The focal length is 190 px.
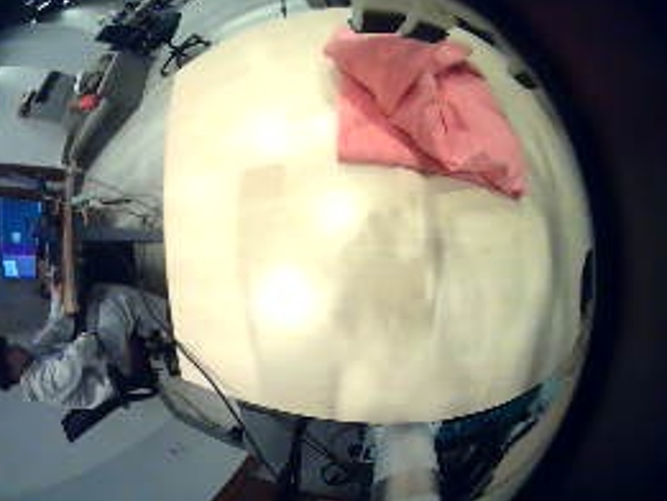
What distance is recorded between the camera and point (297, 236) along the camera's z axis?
0.789ft

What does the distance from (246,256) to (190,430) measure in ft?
6.64

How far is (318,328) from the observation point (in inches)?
9.26

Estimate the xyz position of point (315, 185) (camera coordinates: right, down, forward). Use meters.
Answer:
(-0.019, -0.082, 0.240)

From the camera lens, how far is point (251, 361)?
9.45 inches

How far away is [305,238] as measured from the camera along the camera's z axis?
240 millimetres

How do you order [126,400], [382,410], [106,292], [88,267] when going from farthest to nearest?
[88,267]
[106,292]
[126,400]
[382,410]

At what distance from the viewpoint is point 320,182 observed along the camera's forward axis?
24.0 centimetres

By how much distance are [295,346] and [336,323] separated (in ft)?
0.21

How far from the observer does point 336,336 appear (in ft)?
0.77

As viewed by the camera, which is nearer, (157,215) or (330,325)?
(330,325)

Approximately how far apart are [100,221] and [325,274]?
9.003 ft

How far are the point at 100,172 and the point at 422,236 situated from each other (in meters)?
3.65

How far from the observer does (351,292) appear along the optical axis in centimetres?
23.4

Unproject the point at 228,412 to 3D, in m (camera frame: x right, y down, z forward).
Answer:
(-0.679, 1.268, 1.001)

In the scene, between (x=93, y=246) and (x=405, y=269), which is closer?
(x=405, y=269)

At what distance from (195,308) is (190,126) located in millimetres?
354

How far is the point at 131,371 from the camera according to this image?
1.669 ft

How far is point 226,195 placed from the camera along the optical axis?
0.25m

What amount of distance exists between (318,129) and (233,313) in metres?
0.29

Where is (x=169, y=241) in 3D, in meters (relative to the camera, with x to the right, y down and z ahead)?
(-0.287, -0.024, 0.259)

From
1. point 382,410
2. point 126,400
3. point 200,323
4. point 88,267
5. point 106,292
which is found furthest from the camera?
point 88,267
